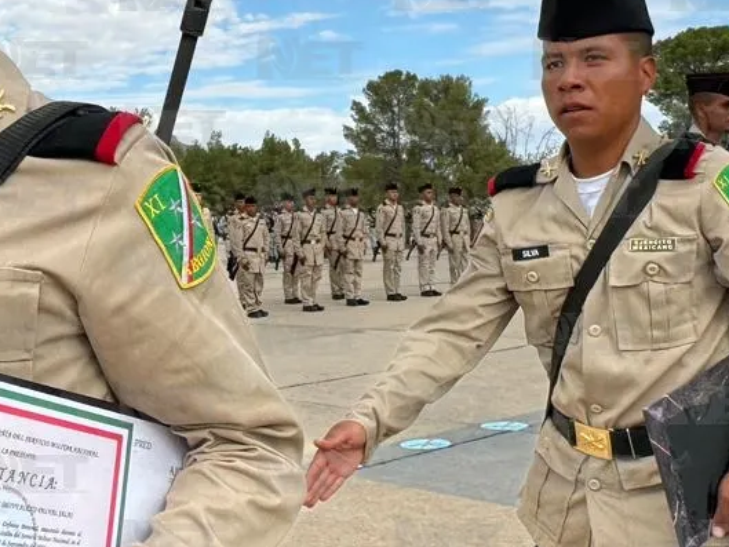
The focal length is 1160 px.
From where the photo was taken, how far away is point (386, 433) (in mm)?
2891

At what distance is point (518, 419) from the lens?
810cm

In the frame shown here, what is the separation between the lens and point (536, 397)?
29.8ft

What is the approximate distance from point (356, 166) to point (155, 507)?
210 feet

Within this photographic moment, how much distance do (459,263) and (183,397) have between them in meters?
24.2

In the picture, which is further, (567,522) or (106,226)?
(567,522)

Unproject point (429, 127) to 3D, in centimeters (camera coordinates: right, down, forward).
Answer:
(358, -834, 6688)

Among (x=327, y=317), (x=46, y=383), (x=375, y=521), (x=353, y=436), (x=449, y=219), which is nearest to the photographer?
(x=46, y=383)

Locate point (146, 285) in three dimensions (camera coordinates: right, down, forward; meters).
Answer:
(-0.26, 0.01, 1.35)

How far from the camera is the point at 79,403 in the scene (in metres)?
1.30

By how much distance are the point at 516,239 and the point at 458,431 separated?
15.6 feet

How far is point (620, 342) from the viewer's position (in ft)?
9.37

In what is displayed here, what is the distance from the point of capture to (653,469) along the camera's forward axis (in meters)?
2.76

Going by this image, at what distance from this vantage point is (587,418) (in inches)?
113

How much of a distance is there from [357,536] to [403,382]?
2.51 m

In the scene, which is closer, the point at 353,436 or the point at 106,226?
the point at 106,226

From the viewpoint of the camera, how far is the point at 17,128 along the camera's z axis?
1.39 m

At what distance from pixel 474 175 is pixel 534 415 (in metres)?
53.8

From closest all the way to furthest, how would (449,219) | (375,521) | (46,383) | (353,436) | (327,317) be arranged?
(46,383) → (353,436) → (375,521) → (327,317) → (449,219)

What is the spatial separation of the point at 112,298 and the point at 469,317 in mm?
1924

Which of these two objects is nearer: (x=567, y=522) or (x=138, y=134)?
(x=138, y=134)

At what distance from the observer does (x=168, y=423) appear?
1.41 metres

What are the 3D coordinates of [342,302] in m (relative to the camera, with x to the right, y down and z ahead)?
(-0.40, 0.48, 19.87)
